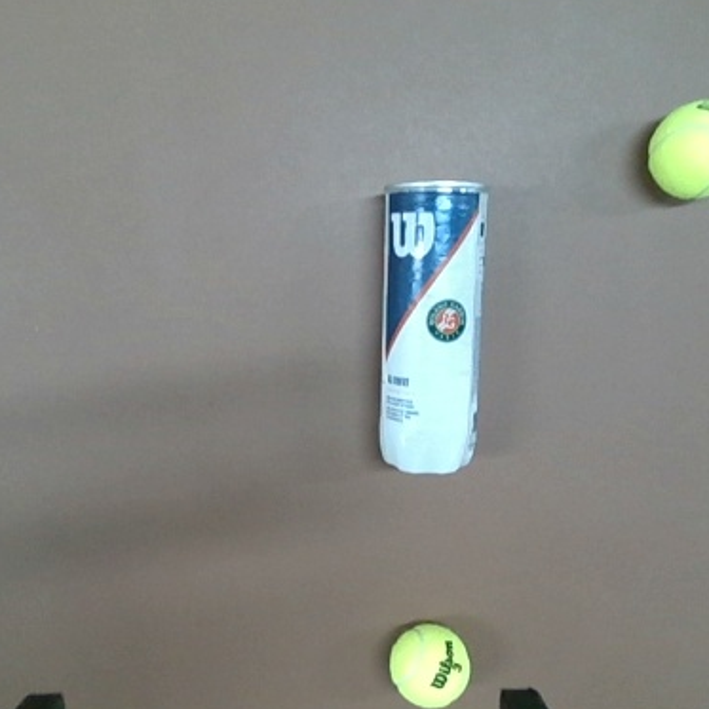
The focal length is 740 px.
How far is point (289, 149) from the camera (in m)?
0.558
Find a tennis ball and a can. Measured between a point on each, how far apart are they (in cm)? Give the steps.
Tennis ball: at (702, 141), depth ≈ 50.8 cm
Can: at (432, 217), depth ≈ 50.4 cm
Offset across the image ≈ 19.7 cm
Depth offset = 50.8 - 50.4 = 0.4 cm
Straight-line distance = sqrt(offset across the image^2 + depth offset^2) = sqrt(19.7^2 + 0.4^2) = 19.7 cm
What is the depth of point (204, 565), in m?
0.644
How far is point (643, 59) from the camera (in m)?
0.541
